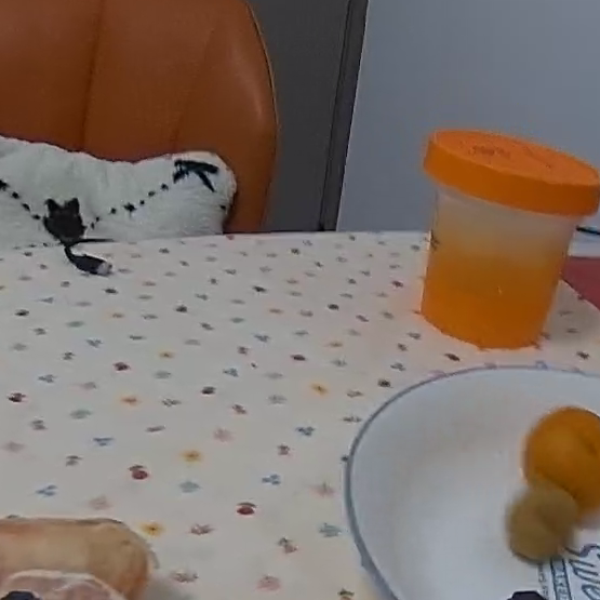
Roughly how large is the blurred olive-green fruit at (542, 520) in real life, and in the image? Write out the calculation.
Real size ≈ 2.8 cm
Edges: (534, 562), (549, 487)
Size in the image = √((549 - 534)² + (562 - 487)²) = 76 px
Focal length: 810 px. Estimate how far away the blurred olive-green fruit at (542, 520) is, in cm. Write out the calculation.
Depth = focal length × real size / size in the image = 810 × 2.8 / 76 = 29.8 cm
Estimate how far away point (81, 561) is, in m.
0.23
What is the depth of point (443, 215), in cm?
42.9
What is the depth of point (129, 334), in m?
0.41
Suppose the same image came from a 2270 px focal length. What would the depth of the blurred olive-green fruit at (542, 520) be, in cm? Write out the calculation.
Depth = focal length × real size / size in the image = 2270 × 2.8 / 76 = 83.6 cm
